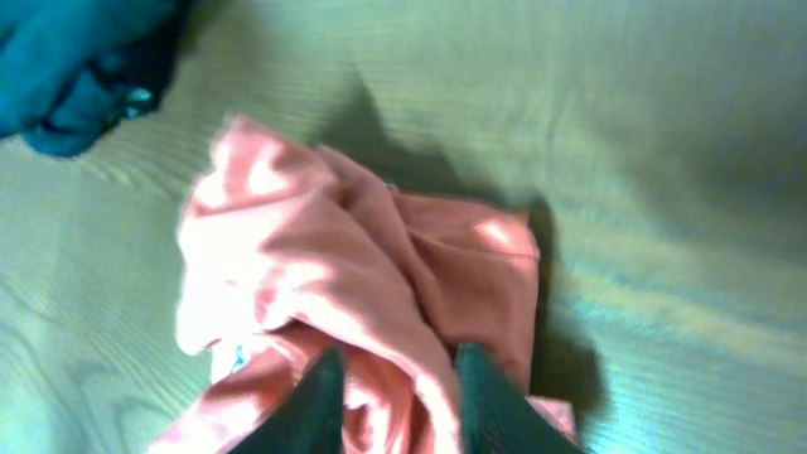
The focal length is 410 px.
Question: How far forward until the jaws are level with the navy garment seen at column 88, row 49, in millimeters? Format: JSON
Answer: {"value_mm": 309}

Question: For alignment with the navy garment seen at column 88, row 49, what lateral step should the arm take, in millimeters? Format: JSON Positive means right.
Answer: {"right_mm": -272}

